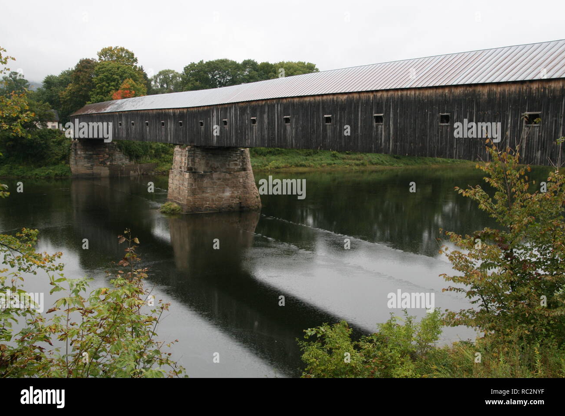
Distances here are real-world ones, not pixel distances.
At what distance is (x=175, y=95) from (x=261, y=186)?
386 inches

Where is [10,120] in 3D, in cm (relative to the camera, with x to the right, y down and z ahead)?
(-1958, -630, 3321)

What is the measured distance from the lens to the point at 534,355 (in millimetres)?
6212

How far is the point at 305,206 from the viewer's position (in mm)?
25641

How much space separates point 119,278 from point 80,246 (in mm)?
13488

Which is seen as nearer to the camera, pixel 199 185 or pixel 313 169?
pixel 199 185

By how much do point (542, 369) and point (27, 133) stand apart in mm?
8140

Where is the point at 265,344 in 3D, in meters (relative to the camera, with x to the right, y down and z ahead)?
(-0.34, 2.82, 9.58)

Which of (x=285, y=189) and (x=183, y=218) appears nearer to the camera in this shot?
(x=183, y=218)

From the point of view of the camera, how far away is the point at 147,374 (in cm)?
394

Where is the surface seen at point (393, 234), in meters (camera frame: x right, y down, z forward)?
(4.56, 1.08, 18.91)

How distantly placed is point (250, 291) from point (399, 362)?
598 cm

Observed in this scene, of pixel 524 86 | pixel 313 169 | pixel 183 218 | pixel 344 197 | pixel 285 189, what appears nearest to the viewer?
pixel 524 86

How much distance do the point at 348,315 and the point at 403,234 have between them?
885 centimetres

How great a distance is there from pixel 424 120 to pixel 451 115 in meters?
0.76

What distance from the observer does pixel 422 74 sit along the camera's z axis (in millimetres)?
12689

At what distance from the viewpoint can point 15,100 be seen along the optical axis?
7092 millimetres

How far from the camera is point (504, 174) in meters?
7.40

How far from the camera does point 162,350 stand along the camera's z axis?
9.23 m

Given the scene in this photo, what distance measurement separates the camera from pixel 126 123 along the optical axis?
29.9 metres

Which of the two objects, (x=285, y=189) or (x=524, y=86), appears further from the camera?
(x=285, y=189)

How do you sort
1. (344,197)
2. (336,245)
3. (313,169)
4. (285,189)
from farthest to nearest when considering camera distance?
(313,169) → (285,189) → (344,197) → (336,245)

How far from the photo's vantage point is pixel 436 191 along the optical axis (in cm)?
3039
